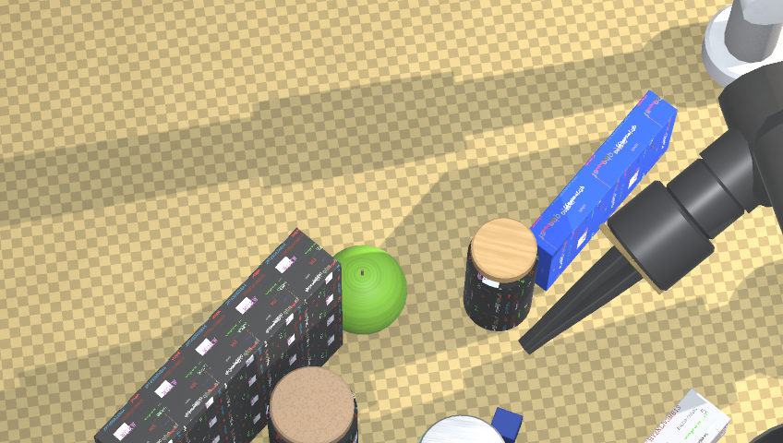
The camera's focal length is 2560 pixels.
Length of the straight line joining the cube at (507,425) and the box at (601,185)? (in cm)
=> 24 centimeters
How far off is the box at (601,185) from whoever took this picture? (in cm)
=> 240 centimeters
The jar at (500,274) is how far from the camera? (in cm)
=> 231 centimeters
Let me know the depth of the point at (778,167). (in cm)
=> 213 centimeters
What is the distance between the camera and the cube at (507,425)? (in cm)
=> 237 centimeters
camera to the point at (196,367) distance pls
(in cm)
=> 220 centimeters
